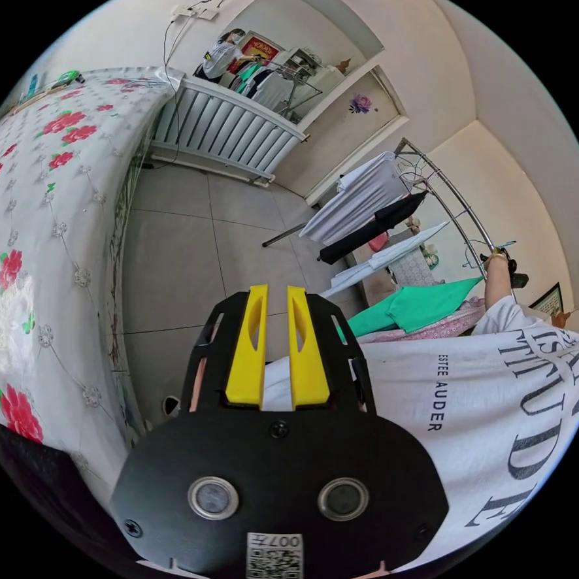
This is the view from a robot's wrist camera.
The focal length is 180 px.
From this vantage point, how far off is the spot at pixel x=152, y=244?
The camera is 114 cm from the spot at pixel x=152, y=244.

What is the distance between the spot at pixel x=244, y=237 and the spot at pixel x=227, y=228, measured point to point?
Approximately 21 cm.

Which is at less depth: the spot at pixel x=304, y=401 or the spot at pixel x=232, y=189?
The spot at pixel x=304, y=401 is nearer the lens.

Could you estimate how far the spot at pixel x=227, y=228 is from the camera?
Approximately 170 cm.

How far is the spot at pixel x=208, y=148 from me, looking through this camera?
Maybe 156 cm.

From the spot at pixel x=266, y=144, how far is the spot at pixel x=152, y=244?
The distance is about 170 cm.

Find the distance between the spot at pixel x=266, y=144 and the camera.
Roughly 177 cm.

